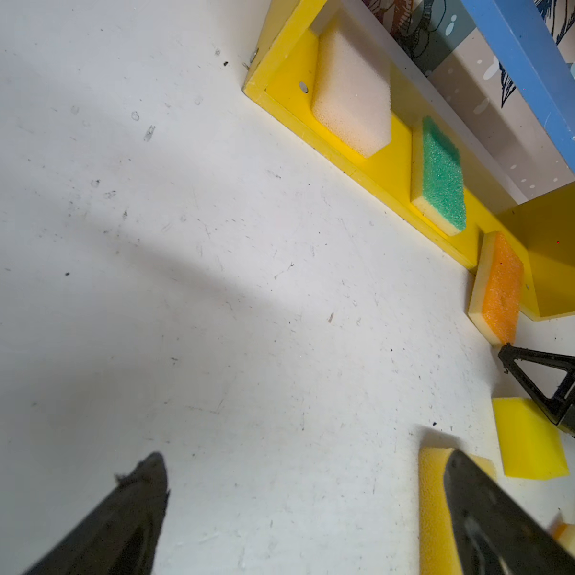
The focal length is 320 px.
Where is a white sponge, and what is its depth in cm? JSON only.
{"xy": [352, 66], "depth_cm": 27.7}
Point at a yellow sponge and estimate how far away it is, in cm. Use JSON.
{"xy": [528, 434], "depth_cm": 31.4}
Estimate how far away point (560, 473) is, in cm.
33.3
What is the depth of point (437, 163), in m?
0.350
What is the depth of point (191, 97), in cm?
21.2
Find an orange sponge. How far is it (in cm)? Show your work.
Location: (499, 276)
Endpoints: (489, 342), (504, 235)
Span in pixels = √((504 − 489)² + (342 − 235)²) = 108 px
True span ≈ 13.4 cm
Depth = focal length × true span ÷ span in pixels = 320 × 13.4 ÷ 108 = 39.7 cm
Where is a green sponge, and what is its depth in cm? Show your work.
Location: (438, 200)
Endpoints: (430, 117), (440, 230)
Span in pixels = √((440 − 430)² + (230 − 117)²) = 113 px
True span ≈ 12.8 cm
Depth = focal length × true span ÷ span in pixels = 320 × 12.8 ÷ 113 = 36.2 cm
